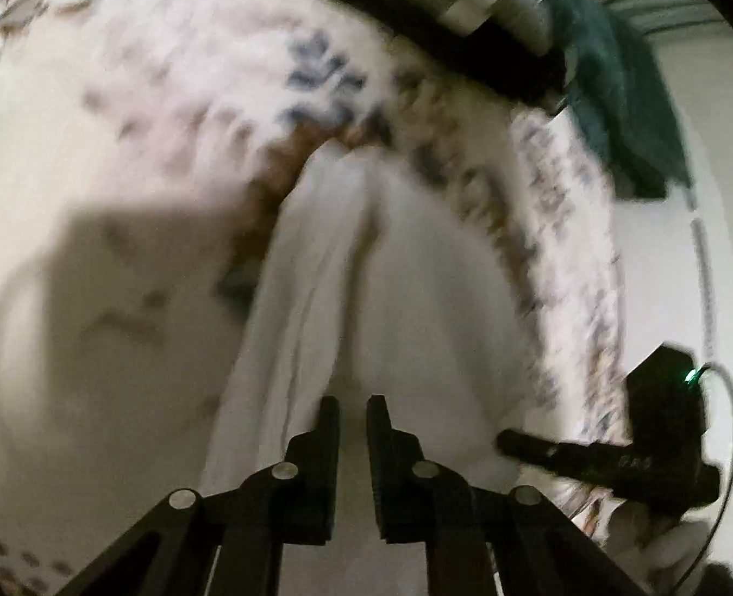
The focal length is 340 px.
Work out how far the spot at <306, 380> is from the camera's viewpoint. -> Around 15.2 cm.
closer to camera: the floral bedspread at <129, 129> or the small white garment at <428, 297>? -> The floral bedspread.
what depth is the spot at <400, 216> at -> Around 20.3 cm.
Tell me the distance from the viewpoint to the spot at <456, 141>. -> Around 30.1 cm.
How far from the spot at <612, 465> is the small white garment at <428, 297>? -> Around 17.1 cm.
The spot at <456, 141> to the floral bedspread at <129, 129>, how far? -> Around 28.5 cm.
